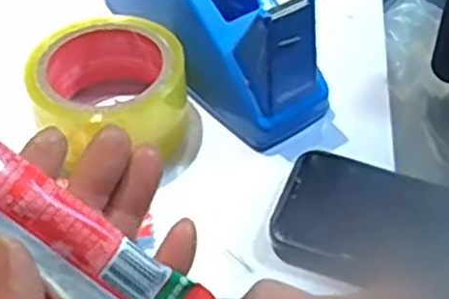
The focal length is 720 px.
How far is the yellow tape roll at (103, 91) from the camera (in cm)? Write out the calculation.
Endpoints: (33, 113), (198, 113)
Actual size ≈ 11.3 cm
Size in the image = 198 - 33 = 165 px
Depth = focal length · actual size / size in the image = 720 · 11.3 / 165 = 49.3 cm
